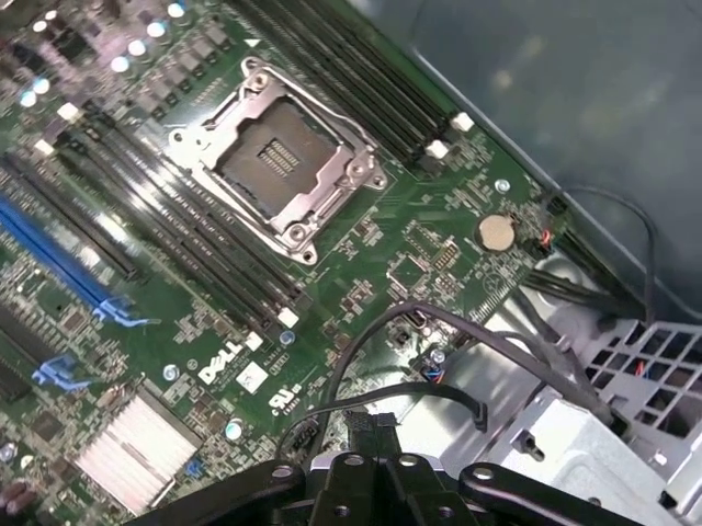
Q: What's the camera's distance to the point at (x=568, y=317)?
A: ~25.8cm.
Q: How far into the scene is the point at (x=236, y=430), counting from the camera?
A: ~21.9cm.
Q: Let me know the depth of the point at (x=75, y=229).
A: ~22.0cm.
